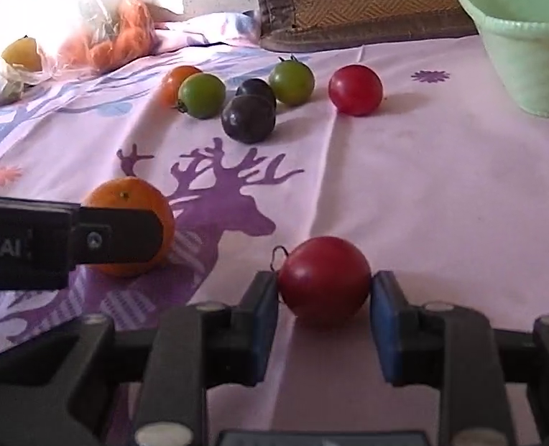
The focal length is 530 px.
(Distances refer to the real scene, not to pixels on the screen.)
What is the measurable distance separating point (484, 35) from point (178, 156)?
0.587ft

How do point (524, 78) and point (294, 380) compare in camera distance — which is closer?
point (294, 380)

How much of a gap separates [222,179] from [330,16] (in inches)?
12.14

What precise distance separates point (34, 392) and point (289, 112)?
26.7 cm

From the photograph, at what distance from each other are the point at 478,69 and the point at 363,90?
0.330 feet

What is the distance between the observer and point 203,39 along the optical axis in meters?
0.541

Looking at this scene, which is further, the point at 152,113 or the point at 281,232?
the point at 152,113

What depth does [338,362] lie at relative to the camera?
0.152m

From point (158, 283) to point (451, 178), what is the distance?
0.129 metres

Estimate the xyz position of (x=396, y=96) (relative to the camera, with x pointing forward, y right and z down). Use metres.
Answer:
(0.307, 0.072, -0.075)

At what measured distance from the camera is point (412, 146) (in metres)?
0.252

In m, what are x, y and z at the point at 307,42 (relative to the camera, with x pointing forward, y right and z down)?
(0.456, 0.028, -0.160)

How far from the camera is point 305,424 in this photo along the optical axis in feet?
0.456

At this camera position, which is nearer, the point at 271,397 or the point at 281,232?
the point at 271,397

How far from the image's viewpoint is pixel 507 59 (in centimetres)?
24.3

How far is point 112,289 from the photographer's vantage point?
0.204 m

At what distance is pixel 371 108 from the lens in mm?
289

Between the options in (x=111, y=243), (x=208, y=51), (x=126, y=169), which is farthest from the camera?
(x=208, y=51)

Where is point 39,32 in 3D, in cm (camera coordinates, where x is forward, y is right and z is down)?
(53.2, -26.8, -20.4)

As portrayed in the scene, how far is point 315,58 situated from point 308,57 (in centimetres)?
1.4

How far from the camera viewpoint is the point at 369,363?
151 millimetres

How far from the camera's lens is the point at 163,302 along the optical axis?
0.193m

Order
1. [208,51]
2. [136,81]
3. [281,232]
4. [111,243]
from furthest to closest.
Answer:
1. [208,51]
2. [136,81]
3. [281,232]
4. [111,243]
